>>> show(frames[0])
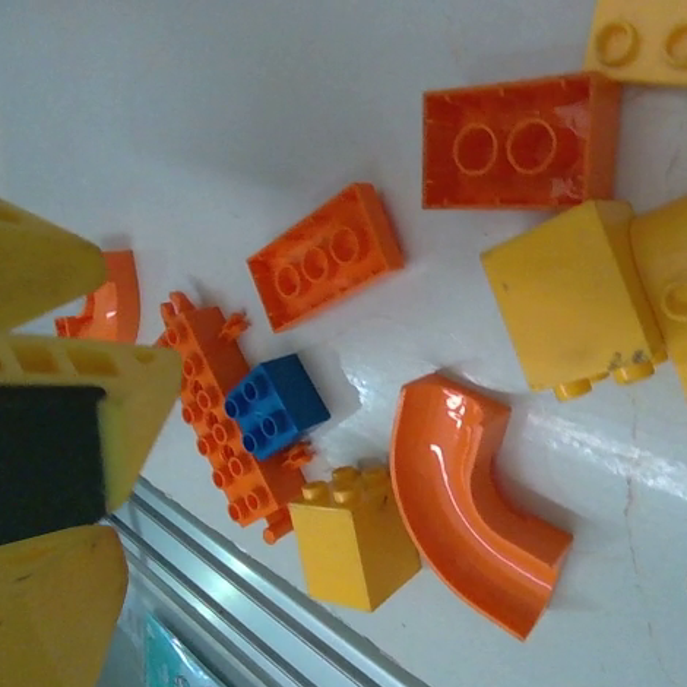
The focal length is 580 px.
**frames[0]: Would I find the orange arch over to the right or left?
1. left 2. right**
2

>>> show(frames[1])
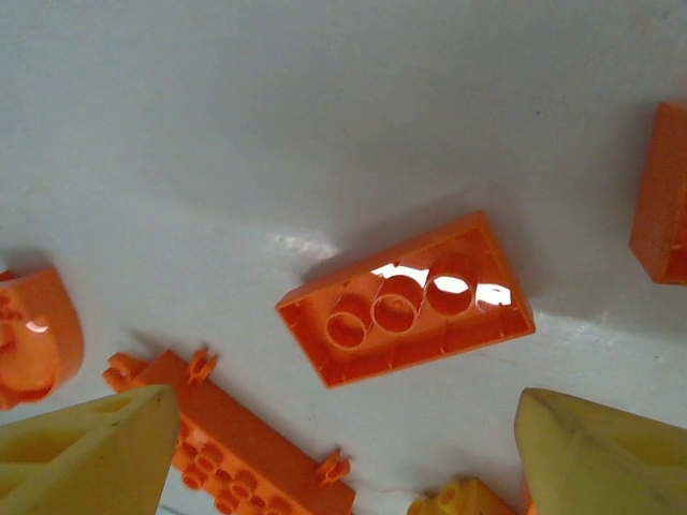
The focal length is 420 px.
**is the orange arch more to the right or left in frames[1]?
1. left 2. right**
1

